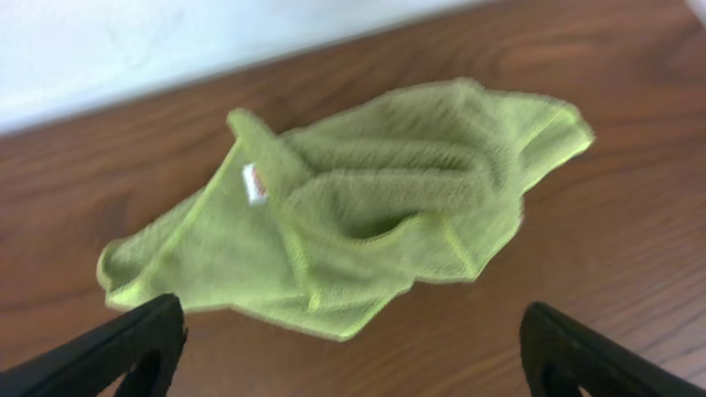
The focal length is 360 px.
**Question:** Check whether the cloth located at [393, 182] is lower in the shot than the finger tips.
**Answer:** No.

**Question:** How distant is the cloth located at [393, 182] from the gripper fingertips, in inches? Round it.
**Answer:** 4 in.

